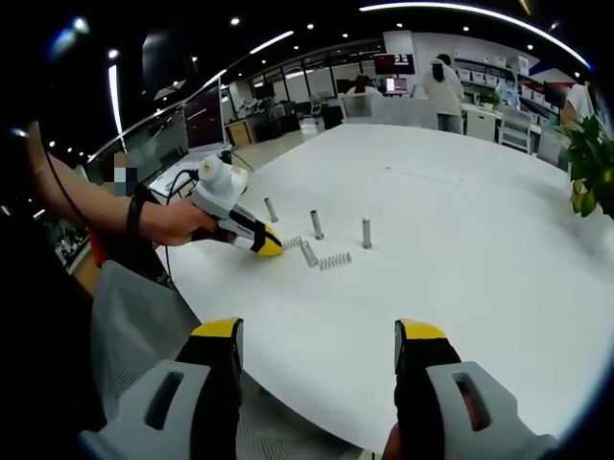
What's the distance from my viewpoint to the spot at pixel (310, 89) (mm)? 4690 millimetres
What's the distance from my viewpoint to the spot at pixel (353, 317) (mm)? 245 millimetres
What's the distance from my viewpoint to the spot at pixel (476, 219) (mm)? 319 millimetres
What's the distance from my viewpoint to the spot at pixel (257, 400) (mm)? 190 millimetres
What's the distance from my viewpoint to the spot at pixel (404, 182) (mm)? 471 millimetres
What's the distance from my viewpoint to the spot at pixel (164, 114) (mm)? 3855 millimetres
